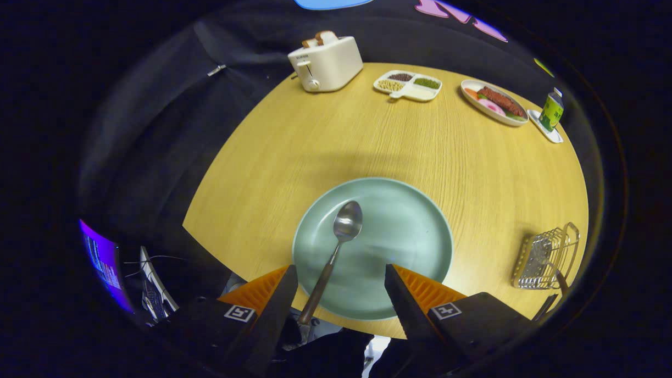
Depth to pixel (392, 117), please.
32.7 cm.

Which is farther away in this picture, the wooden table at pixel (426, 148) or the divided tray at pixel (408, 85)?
The divided tray.

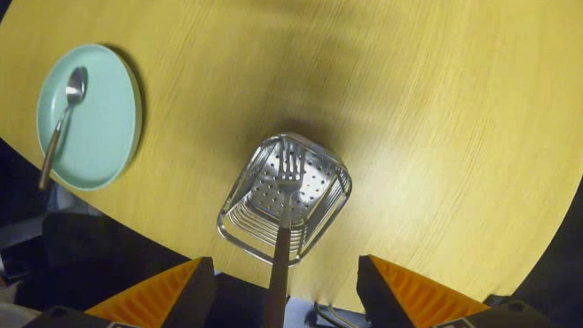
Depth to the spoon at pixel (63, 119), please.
32.2 cm.

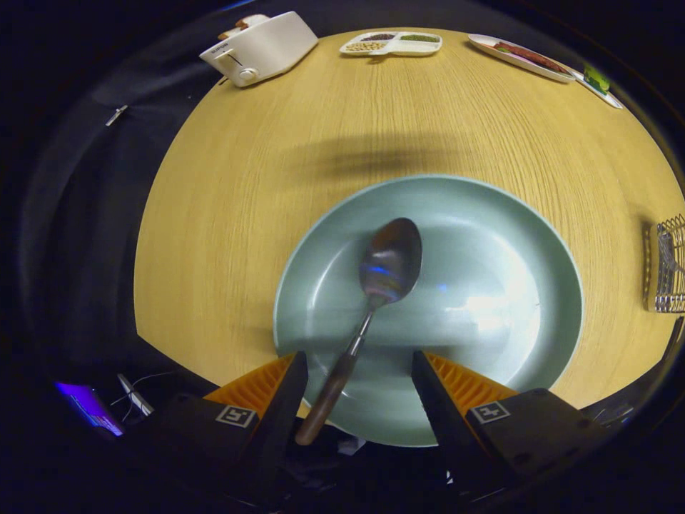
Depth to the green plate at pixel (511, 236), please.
13.1 cm.

